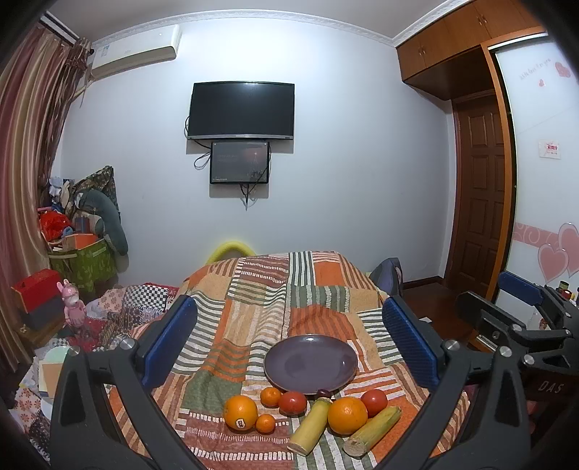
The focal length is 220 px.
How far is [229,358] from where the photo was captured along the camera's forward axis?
0.423 metres

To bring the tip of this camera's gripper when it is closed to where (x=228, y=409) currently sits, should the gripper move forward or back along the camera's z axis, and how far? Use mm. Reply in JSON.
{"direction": "forward", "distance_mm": 118}

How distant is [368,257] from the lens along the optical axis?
1812 millimetres

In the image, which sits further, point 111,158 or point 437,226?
point 437,226

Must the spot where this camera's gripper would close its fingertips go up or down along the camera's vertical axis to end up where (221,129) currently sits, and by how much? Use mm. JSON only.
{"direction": "up", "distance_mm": 718}

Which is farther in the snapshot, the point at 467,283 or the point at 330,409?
the point at 467,283

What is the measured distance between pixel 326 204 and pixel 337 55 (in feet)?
4.278

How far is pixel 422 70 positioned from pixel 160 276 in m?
2.727

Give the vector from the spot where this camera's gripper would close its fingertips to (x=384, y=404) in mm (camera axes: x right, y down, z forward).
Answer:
(156, 247, 129)

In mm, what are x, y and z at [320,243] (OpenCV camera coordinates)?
(228, 77, 1693)

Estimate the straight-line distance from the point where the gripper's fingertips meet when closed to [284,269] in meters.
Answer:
0.736

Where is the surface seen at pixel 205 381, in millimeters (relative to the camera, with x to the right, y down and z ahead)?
(-159, 278, 326)

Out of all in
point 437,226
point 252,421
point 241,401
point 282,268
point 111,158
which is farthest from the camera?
point 437,226

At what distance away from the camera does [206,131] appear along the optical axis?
1.295 metres

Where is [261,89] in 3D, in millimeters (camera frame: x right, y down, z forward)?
(-200, -994, 1304)

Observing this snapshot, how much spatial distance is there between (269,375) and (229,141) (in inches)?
53.68

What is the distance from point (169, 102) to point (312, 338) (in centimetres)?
170.9

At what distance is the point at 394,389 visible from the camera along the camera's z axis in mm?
315

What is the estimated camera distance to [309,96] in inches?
56.81

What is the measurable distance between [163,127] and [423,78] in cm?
219.5

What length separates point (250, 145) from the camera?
1372mm

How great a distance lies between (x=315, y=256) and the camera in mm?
980

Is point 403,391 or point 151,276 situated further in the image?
point 151,276

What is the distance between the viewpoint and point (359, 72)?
4.782 ft

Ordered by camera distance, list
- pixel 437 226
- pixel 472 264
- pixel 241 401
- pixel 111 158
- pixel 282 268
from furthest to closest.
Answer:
pixel 437 226
pixel 472 264
pixel 111 158
pixel 282 268
pixel 241 401

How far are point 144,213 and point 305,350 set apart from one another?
1.498m

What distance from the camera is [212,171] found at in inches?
53.50
